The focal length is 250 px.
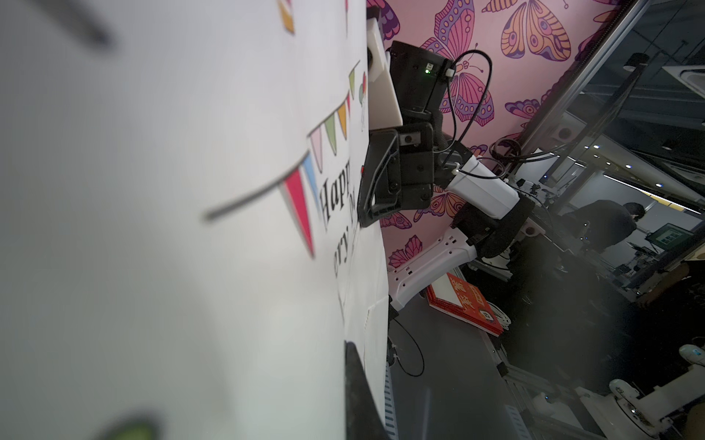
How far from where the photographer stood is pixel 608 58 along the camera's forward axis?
549 mm

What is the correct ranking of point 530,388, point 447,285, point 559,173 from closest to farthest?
1. point 559,173
2. point 530,388
3. point 447,285

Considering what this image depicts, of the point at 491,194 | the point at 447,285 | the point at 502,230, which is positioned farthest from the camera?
the point at 447,285

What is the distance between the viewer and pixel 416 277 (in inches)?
19.66

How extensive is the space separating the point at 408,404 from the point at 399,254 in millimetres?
418

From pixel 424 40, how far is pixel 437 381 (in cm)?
74.3

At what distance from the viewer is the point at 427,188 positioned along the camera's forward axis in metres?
0.228

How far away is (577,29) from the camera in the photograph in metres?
0.543

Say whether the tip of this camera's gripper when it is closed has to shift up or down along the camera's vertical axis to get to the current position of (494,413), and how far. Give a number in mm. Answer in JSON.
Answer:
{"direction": "down", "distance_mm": 382}

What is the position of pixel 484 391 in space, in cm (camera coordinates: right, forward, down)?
(35.5, 61.4, 41.0)

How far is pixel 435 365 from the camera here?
0.611m

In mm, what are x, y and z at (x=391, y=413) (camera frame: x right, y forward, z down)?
(97, 469, 351)

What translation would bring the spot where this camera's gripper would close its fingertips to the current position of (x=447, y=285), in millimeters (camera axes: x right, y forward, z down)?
(371, 773, 181)

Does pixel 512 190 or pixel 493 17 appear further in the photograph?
pixel 493 17

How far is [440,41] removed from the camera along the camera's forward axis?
1.879 feet

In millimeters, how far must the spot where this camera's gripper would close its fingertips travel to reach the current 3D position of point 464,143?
697

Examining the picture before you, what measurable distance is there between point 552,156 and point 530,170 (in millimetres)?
53

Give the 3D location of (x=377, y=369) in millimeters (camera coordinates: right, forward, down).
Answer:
(26, 181, 106)

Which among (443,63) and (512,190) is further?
(512,190)

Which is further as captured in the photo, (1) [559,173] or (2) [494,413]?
(2) [494,413]

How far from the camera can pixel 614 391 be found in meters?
0.674

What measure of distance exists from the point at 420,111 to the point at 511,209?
0.960 ft

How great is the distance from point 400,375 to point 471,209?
0.368 meters

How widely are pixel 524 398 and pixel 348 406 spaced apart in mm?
856

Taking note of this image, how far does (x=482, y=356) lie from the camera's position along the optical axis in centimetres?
71.4

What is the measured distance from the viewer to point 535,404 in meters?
0.647
